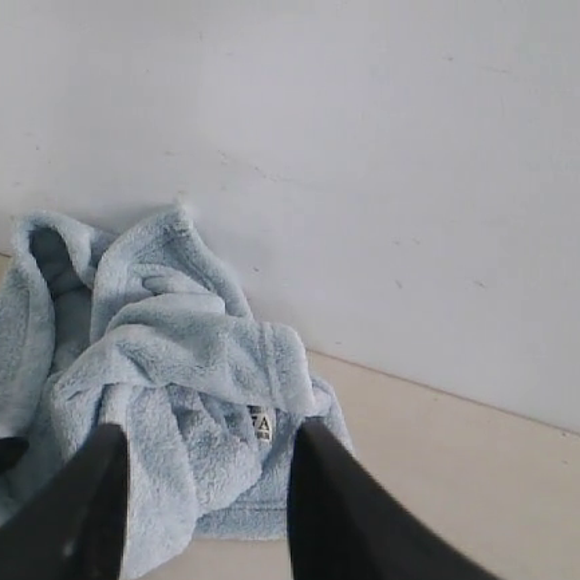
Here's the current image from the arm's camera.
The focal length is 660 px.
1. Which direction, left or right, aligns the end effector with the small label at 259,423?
right
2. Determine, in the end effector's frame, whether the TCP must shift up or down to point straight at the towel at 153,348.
down
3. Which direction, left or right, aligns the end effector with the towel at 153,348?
left
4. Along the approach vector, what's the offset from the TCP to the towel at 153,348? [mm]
232
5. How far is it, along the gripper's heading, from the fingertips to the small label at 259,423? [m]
0.263
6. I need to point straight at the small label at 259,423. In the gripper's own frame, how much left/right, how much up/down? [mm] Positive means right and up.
31, -153
